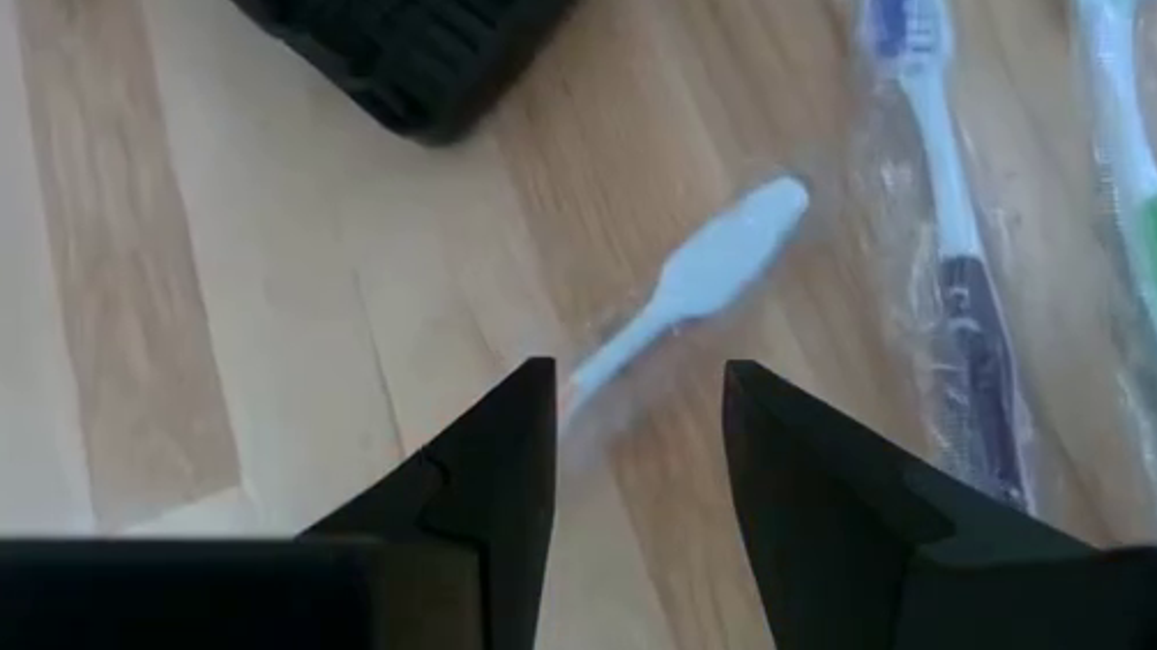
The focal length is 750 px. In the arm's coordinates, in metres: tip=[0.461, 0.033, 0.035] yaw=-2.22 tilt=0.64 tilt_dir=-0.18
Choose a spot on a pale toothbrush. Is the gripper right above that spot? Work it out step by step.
Pale toothbrush: at (690, 277)
Spot straight below the gripper: (690, 393)
Error right in the picture ~ 0.003 m
Error up in the picture ~ 0.021 m
Picture right, in the arm's axes = (cos(yaw), sin(yaw)) = (cos(-2.22), sin(-2.22)) = (-0.605, -0.797)
Picture up, in the arm's axes = (-sin(yaw), cos(yaw)) = (0.797, -0.605)
Move = error right * picture right + error up * picture up = 0.003 * (-0.605, -0.797) + 0.021 * (0.797, -0.605) = (0.015, -0.015) m
Target = tip + move = (0.461, 0.033) + (0.015, -0.015) = (0.476, 0.018) m
Length of the move = sqrt(0.015**2 + (-0.015)**2) = 0.021 m
Lined up (within 0.02 m)? 0.021 >= 0.02, so no
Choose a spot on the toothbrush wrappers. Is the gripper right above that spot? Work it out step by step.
Toothbrush wrappers: at (939, 190)
Spot straight below the gripper: (690, 393)
Error right in the picture ~ 0.047 m
Error up in the picture ~ 0.036 m
Picture right, in the arm's axes = (cos(yaw), sin(yaw)) = (cos(-2.22), sin(-2.22)) = (-0.605, -0.797)
Picture up, in the arm's axes = (-sin(yaw), cos(yaw)) = (0.797, -0.605)
Move = error right * picture right + error up * picture up = 0.047 * (-0.605, -0.797) + 0.036 * (0.797, -0.605) = (0.000, -0.059) m
Target = tip + move = (0.461, 0.033) + (0.000, -0.059) = (0.461, -0.026) m
Length of the move = sqrt(0.000**2 + (-0.059)**2) = 0.059 m
Lined up (within 0.02 m)? 0.059 >= 0.02, so no
